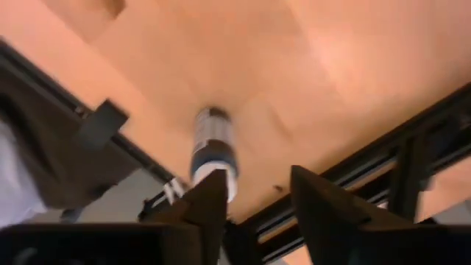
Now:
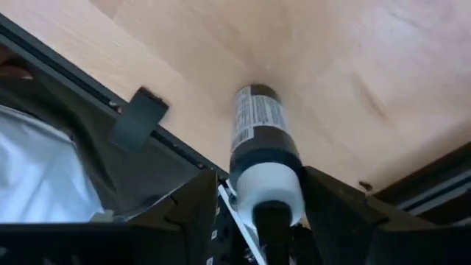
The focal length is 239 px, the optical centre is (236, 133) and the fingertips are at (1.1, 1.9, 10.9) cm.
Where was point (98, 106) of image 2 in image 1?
[62, 109]
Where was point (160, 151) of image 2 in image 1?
[116, 152]
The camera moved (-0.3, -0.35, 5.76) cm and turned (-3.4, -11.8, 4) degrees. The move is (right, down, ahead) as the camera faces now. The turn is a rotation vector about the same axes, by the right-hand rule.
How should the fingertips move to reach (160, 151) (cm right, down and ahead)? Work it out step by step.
Same point in image 1: (116, 152)
Lens distortion: small
Without the rotation = (116, 152) rotated by (3.4, 11.8, -4) degrees = (174, 143)
Disparity in x = 174 − 160 = 14 px
Pixels from centre = 174 − 236 = -62 px
Depth = (focal length × move right − pixels from centre × move ahead) ÷ disparity = (239 × (-0.3) − (-62) × 5.76) ÷ 14 = (-71.7 − (-357.12)) ÷ 14 = 285.42 ÷ 14 = 20.4 cm
Right of the camera = (x − centre x) × depth ÷ focal length = (160 − 236) × 20.4 ÷ 239 = -6.5 cm
Down from the camera = (y − centre y) × depth ÷ focal length = (151 − 133) × 20.4 ÷ 239 = 1.5 cm
From the fingertips = (right, down, depth) − fingertips = (-6.5, 1.5, 20.4) − (1.1, 1.9, 10.9) = (-7.6, -0.4, 9.5) cm
Is that point where the fingertips would close? no
